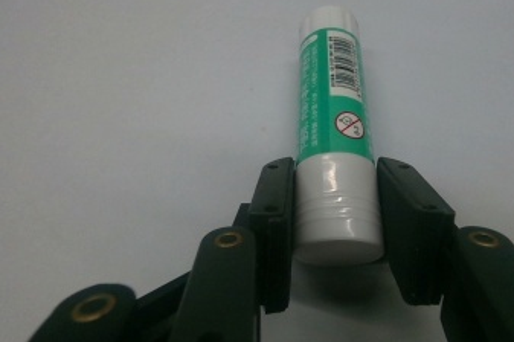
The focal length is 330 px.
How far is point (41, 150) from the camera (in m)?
0.124
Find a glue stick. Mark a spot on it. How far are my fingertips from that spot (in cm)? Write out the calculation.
Where the fingertips would meet: pixel (325, 182), depth ≈ 11.2 cm
Glue stick: pixel (337, 228), depth ≈ 7.7 cm
Ahead = object depth - fingertip depth = 7.7 - 11.2 = -3.5 cm
Right of the fingertips ≈ 0.0 cm
Down from the fingertips ≈ 0.8 cm
Total distance = √(ahead² + right² + down²) = √((-3.5)² + 0.0² + 0.8²) = 3.6 cm
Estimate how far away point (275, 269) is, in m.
0.070
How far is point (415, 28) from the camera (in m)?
0.164
